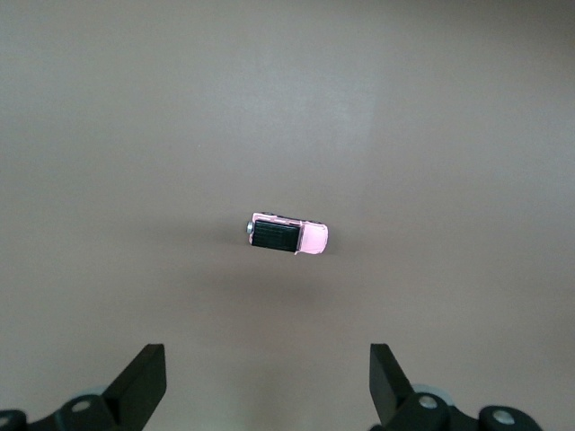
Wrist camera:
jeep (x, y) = (287, 234)
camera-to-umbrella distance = not in view
